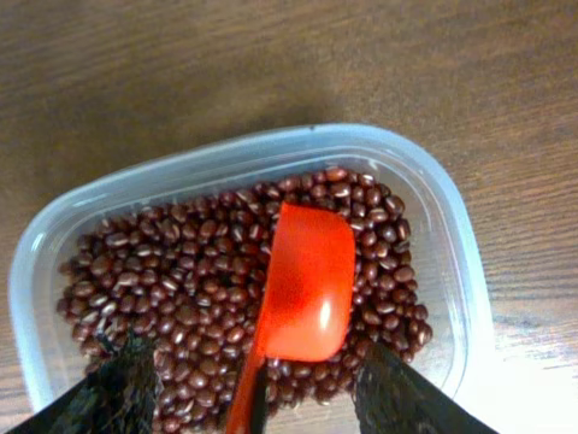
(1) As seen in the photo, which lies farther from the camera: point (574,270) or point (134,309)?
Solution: point (574,270)
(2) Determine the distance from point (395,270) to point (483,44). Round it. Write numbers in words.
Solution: thirteen centimetres
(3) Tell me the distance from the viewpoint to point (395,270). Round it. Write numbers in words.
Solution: sixteen centimetres
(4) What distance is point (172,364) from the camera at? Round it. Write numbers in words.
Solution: fifteen centimetres
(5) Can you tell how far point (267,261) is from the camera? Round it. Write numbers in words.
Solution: sixteen centimetres
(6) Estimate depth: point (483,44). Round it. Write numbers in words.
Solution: twenty centimetres
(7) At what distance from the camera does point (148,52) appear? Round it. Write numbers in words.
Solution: twenty centimetres
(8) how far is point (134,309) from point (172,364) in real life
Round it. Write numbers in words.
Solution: three centimetres
